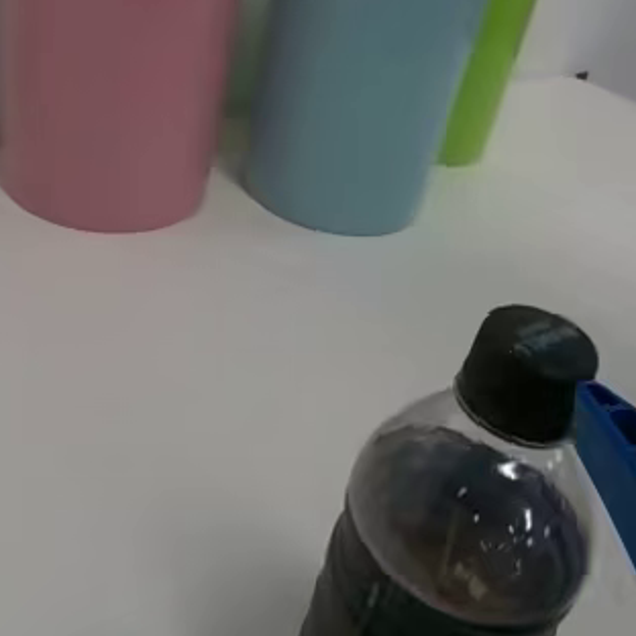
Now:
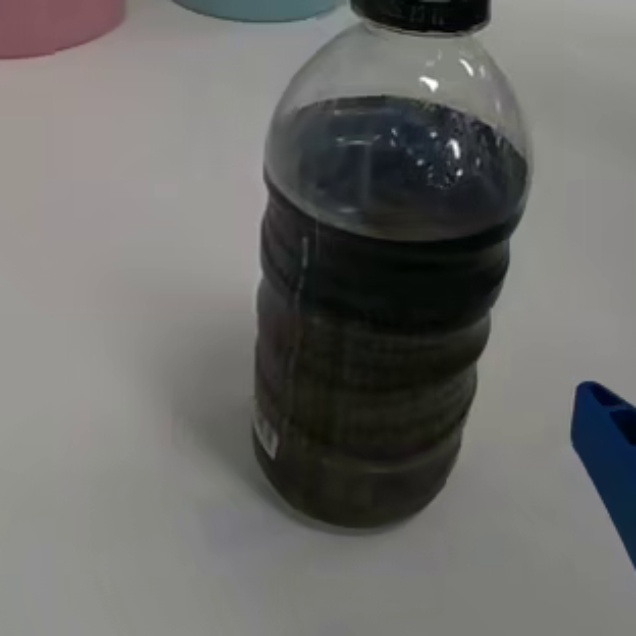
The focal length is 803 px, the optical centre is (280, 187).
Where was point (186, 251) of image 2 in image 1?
[233, 483]
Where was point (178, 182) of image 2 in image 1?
[233, 401]
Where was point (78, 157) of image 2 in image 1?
[143, 356]
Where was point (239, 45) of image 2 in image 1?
[306, 255]
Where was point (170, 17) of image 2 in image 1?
[245, 211]
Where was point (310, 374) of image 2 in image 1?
out of view
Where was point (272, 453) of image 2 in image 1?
out of view
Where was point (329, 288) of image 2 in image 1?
out of view
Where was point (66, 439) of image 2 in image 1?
out of view
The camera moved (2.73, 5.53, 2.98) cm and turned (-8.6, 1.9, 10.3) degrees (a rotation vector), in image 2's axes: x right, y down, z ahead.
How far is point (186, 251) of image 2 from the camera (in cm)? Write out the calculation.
Same point in image 1: (233, 483)
Lens distortion: small
Without the rotation = (233, 483) rotated by (8.6, -1.9, -10.3) degrees = (250, 359)
Shift in y = 359 - 251 = 108 px
Pixels from centre = 359 - 187 = 172 px
Depth = (focal length * move down - pixels from centre * move ahead) / shift = (803 * 5.53 - 172 * 2.98) / 108 = (4440.59 - 512.56) / 108 = 3928.03 / 108 = 36.4 cm
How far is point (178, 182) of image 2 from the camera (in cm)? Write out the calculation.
Same point in image 1: (233, 401)
Lens distortion: small
Without the rotation = (233, 401) rotated by (8.6, -1.9, -10.3) degrees = (235, 284)
Shift in y = 284 - 182 = 102 px
Pixels from centre = 284 - 187 = 97 px
Depth = (focal length * move down - pixels from centre * move ahead) / shift = (803 * 5.53 - 97 * 2.98) / 102 = (4440.59 - 289.06) / 102 = 4151.53 / 102 = 40.7 cm
